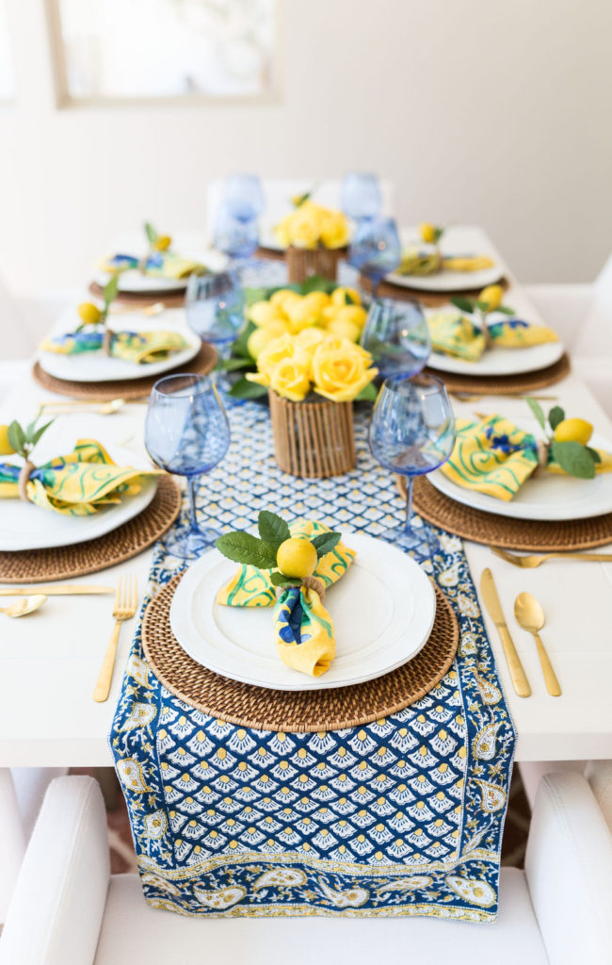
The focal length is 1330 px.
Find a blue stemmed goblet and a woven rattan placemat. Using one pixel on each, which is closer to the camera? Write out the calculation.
Blue stemmed goblet: pixel (411, 442), depth: about 163.0 cm
Woven rattan placemat: pixel (293, 702), depth: about 139.7 cm
Compare the depths: 139.7 < 163.0
Closer to the camera: woven rattan placemat
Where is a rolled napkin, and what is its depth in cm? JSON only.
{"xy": [120, 344], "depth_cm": 216.8}
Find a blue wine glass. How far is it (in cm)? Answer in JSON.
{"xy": [187, 446], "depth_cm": 159.9}
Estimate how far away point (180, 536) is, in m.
1.692
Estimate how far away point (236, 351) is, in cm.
209.9
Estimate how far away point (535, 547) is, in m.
1.643
